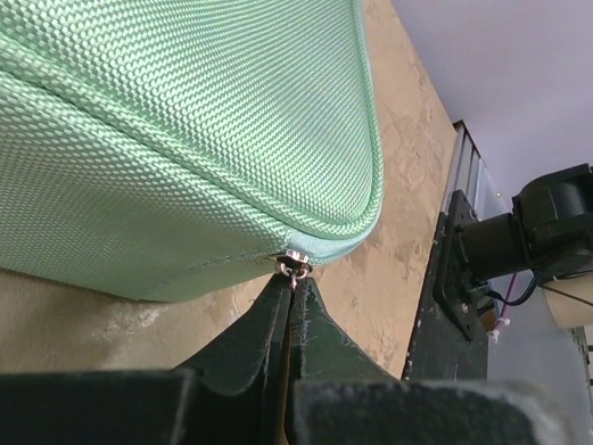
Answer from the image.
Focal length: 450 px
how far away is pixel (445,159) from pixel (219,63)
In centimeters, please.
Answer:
53.0cm.
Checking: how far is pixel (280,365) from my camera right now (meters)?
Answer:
0.080m.
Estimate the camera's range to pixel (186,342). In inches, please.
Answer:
7.6in.
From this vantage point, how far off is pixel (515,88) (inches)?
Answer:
25.3in.
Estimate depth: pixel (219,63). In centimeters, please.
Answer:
10.7cm.
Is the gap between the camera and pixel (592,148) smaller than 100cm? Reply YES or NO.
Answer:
YES.
